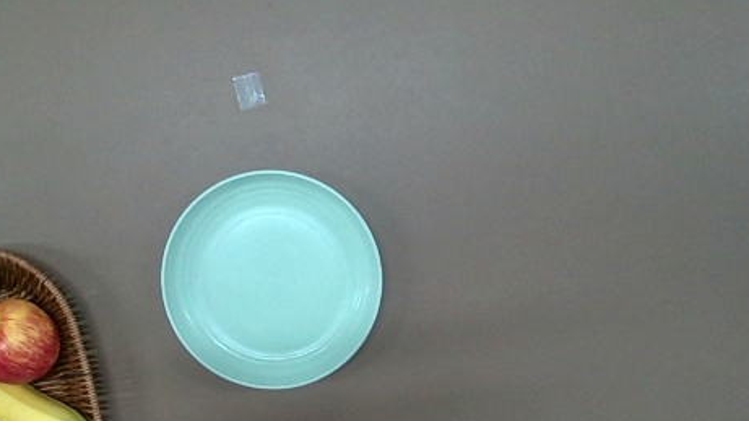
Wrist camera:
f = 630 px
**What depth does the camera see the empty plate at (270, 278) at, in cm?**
58.3 cm

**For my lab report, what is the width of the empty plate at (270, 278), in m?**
0.200 m

